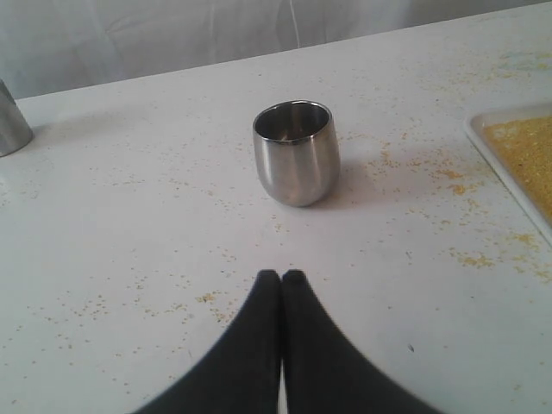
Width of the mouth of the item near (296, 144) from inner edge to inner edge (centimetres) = 6.4
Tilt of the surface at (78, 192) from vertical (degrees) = 90
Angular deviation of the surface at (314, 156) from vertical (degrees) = 3
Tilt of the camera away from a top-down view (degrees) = 50
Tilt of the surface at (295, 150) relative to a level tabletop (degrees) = 85
